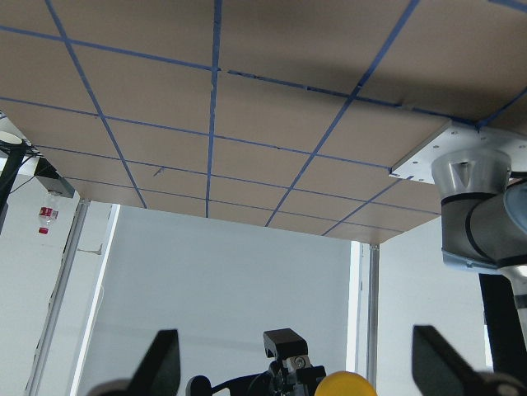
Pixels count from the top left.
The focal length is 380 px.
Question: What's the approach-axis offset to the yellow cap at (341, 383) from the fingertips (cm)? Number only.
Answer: 7.0

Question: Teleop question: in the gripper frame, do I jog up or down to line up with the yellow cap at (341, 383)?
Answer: down

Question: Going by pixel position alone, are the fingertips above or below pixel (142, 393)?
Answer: above

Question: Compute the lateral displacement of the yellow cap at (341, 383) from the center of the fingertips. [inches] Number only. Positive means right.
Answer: 1.4

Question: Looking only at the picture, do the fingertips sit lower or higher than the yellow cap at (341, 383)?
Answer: higher

